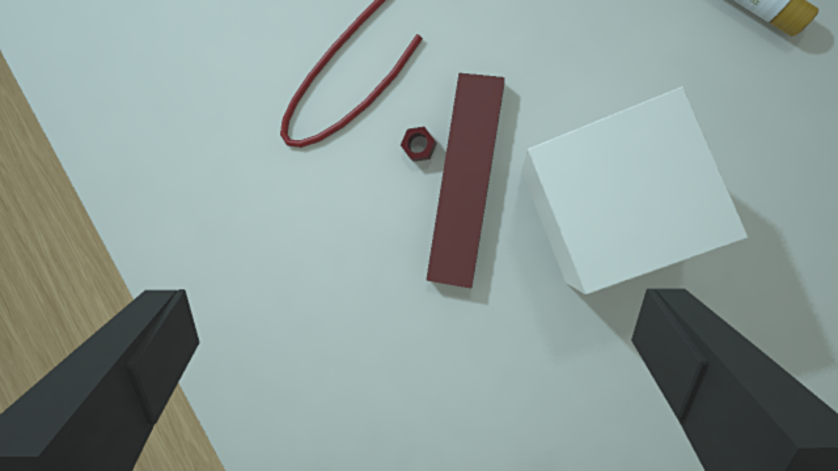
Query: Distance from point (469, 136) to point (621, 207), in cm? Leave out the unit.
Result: 8.9
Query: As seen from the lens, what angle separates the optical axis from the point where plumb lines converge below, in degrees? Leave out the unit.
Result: 10
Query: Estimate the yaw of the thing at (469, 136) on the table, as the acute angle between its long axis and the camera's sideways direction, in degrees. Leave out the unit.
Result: 81
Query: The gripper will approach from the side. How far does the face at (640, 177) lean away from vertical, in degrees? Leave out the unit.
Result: 90
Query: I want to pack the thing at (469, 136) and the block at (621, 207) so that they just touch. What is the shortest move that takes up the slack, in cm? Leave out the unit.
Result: 1.6
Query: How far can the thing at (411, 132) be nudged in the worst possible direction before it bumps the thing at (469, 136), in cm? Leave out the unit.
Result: 0.7
